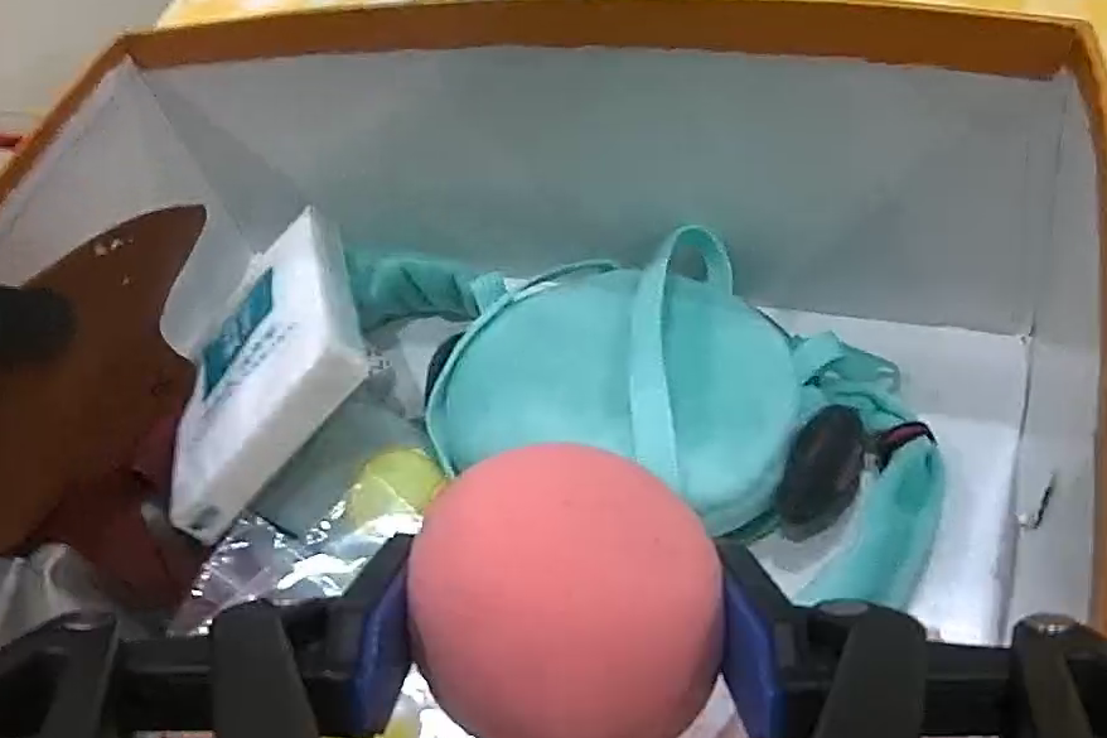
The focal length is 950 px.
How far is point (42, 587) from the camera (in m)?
0.23
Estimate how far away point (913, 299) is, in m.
0.26
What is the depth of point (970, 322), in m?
0.26
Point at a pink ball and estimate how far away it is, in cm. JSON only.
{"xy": [567, 594], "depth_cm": 12.2}
